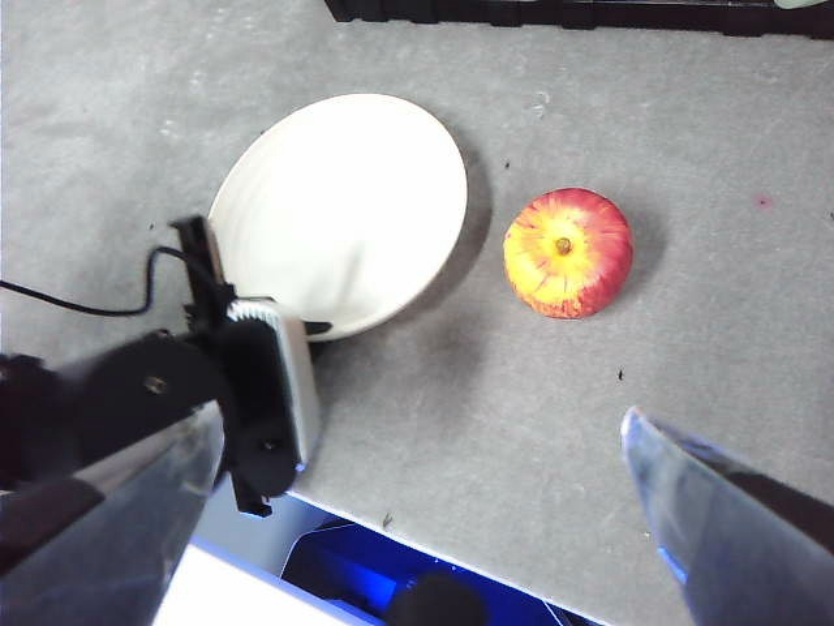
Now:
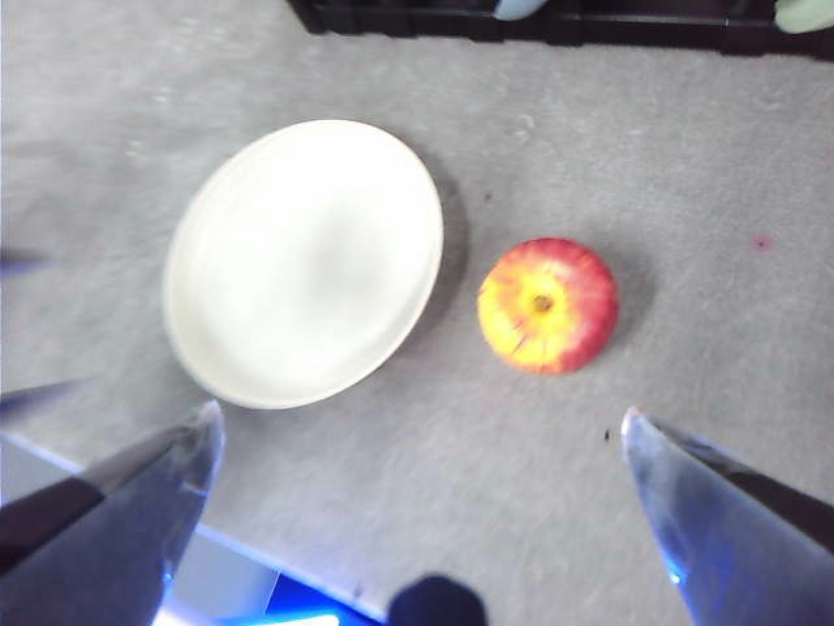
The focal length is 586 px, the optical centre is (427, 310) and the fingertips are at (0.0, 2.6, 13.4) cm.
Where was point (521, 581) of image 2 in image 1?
[541, 505]
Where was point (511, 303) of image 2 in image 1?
[535, 245]
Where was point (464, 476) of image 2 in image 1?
[487, 414]
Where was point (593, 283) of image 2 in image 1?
[611, 226]
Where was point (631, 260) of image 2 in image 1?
[642, 218]
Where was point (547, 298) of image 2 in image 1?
[569, 240]
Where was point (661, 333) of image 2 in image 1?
[671, 282]
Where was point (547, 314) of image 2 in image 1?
[568, 255]
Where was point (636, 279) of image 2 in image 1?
[647, 235]
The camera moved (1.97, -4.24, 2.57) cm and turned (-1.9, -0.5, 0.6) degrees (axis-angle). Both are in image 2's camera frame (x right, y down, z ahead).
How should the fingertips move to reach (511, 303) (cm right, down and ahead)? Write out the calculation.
Match in image 1: (535, 245)
Lens distortion: small
Without the rotation = (535, 245) rotated by (1.9, 0.5, -0.6) degrees = (540, 224)
Disparity in y = 224 - 303 = -79 px
Pixels from centre = 224 - 310 = -86 px
Depth = (focal length * move down - pixels from centre * move ahead) / disparity = (586 * (-4.24) - (-86) * 2.57) / (-79) = (-2484.64 - (-221.02)) / (-79) = -2263.62 / (-79) = 28.7 cm
Right of the camera = (x - centre x) * depth / focal length = (511 - 427) * 28.7 / 586 = 4.1 cm
Down from the camera = (y - centre y) * depth / focal length = (303 - 310) * 28.7 / 586 = -0.3 cm
From the fingertips = (right, down, depth) - fingertips = (4.1, -0.3, 28.7) - (0.0, 2.6, 13.4) = (4.1, -2.9, 15.3) cm
Is that point where the fingertips would close? no
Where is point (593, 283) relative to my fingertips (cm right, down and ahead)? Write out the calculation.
Match in image 1: (611, 226)
Lens distortion: small
Without the rotation = (611, 226) rotated by (1.9, 0.5, -0.6) degrees = (617, 204)
Disparity in y = 204 - 283 = -79 px
Pixels from centre = 204 - 310 = -106 px
Depth = (focal length * move down - pixels from centre * move ahead) / disparity = (586 * (-4.24) - (-106) * 2.57) / (-79) = (-2484.64 - (-272.42)) / (-79) = -2212.22 / (-79) = 28.0 cm
Right of the camera = (x - centre x) * depth / focal length = (593 - 427) * 28.0 / 586 = 7.9 cm
Down from the camera = (y - centre y) * depth / focal length = (283 - 310) * 28.0 / 586 = -1.3 cm
From the fingertips = (right, down, depth) - fingertips = (7.9, -1.3, 28.0) - (0.0, 2.6, 13.4) = (7.9, -3.9, 14.6) cm
Is that point where the fingertips would close? no
